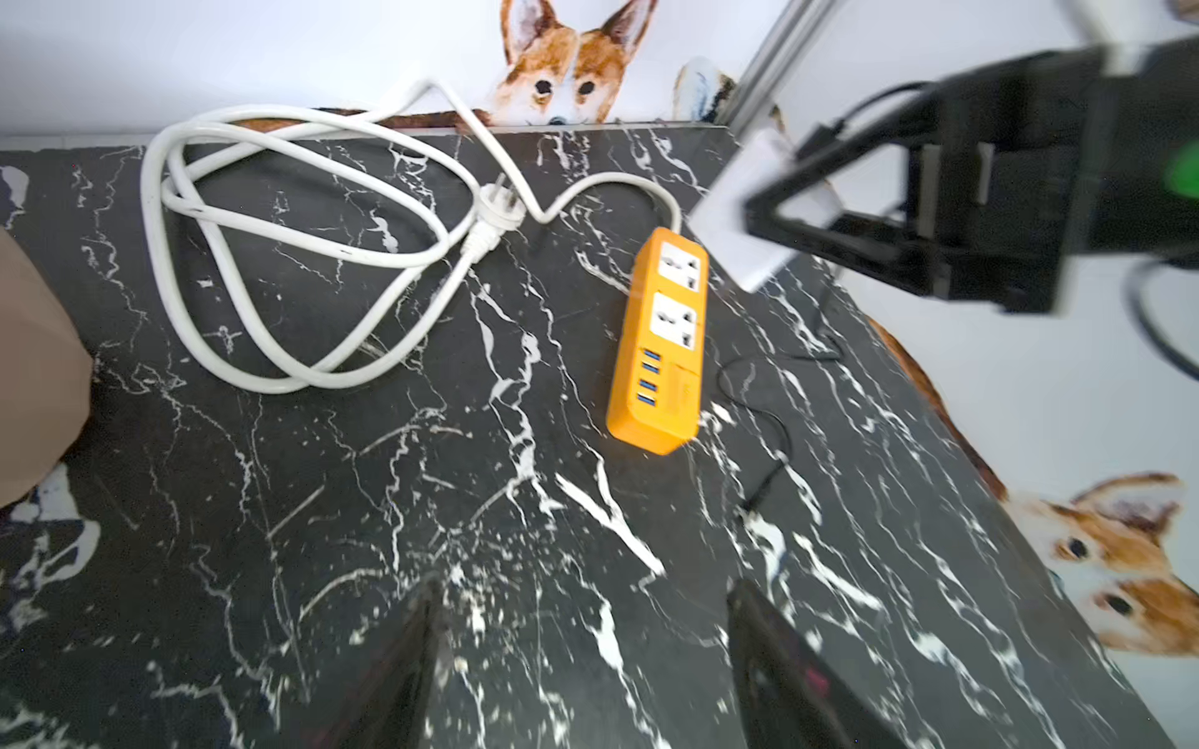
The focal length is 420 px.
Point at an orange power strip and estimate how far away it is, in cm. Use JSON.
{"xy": [659, 360], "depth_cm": 26.7}
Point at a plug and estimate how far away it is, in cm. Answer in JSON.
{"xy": [497, 201], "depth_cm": 27.9}
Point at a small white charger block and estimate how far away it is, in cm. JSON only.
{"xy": [751, 258], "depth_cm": 18.8}
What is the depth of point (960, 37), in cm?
35.7
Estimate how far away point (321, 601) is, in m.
0.18
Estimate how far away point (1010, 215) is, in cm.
11.2
